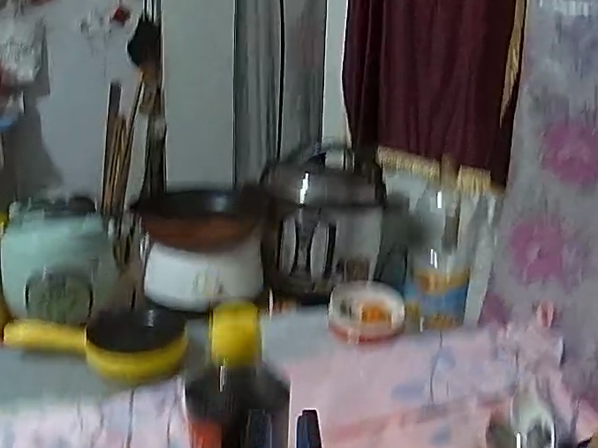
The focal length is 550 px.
<question>To bring the steel pressure cooker at pixel column 324, row 220 into the middle of the view after focusing on the pale green cooker at pixel column 56, row 262, should I tell the operator to pan left or right?</question>
<answer>right</answer>
<question>If the pale green cooker at pixel column 56, row 262 were turned to face away from the steel pressure cooker at pixel column 324, row 220, which way would it face in the image, left or right?</question>
<answer>left</answer>
